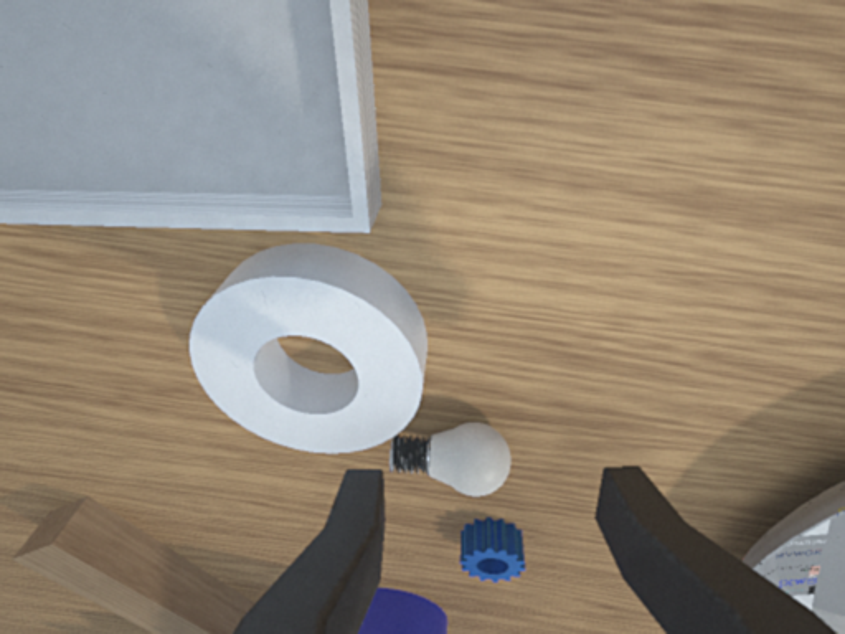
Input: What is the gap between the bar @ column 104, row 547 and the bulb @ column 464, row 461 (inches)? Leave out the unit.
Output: 6.3
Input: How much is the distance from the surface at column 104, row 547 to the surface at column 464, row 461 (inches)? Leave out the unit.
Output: 7.5
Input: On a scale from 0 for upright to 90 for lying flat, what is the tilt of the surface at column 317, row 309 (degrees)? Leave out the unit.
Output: 90
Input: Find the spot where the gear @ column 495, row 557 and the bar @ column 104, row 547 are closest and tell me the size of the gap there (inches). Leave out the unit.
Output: 5.9
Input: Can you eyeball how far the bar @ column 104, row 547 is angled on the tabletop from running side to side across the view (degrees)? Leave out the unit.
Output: 58
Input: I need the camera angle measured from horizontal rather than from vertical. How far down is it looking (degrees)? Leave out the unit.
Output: 54
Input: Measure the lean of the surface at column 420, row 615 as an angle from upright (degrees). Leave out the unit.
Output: 0
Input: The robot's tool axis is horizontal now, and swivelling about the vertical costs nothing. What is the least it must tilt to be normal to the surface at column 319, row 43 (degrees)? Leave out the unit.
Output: 90
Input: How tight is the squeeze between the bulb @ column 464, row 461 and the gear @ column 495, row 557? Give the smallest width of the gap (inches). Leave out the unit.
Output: 1.7
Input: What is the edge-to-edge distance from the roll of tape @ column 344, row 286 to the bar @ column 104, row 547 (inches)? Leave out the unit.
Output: 5.2
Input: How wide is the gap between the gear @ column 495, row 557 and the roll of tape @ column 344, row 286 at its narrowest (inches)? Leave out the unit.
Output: 3.1
